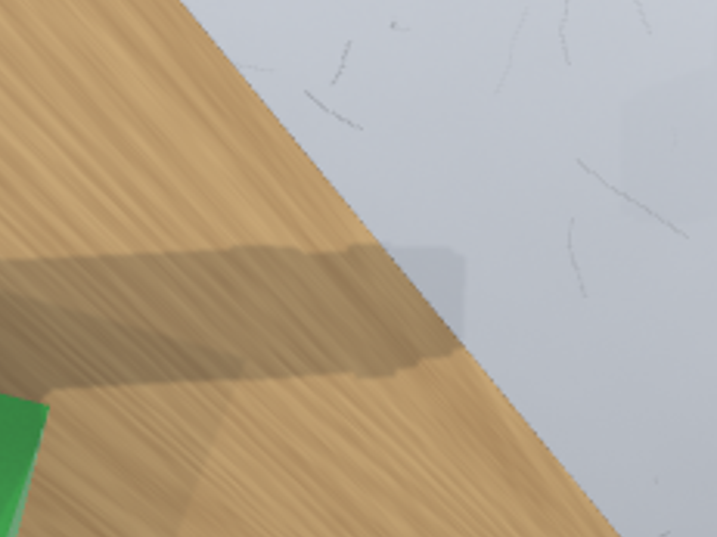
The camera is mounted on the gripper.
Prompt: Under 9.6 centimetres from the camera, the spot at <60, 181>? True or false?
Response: False

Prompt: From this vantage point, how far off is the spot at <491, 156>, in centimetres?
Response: 16.0

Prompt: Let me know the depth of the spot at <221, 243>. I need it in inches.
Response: 6.8

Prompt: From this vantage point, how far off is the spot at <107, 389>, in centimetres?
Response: 19.1

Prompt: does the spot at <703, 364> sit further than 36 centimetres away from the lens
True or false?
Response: False

